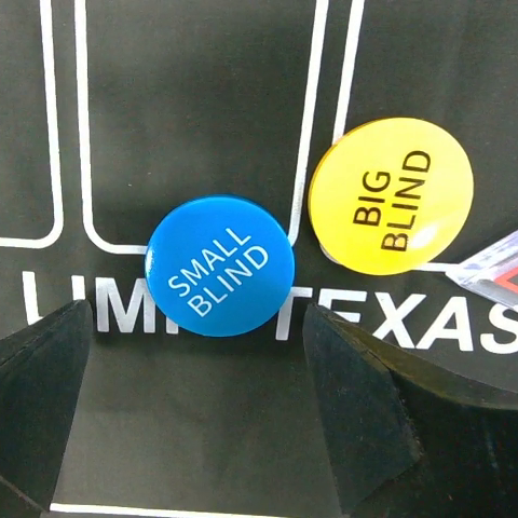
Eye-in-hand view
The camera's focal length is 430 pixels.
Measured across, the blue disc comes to 1.9 inches.
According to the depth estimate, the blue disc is 5.5 inches from the camera.
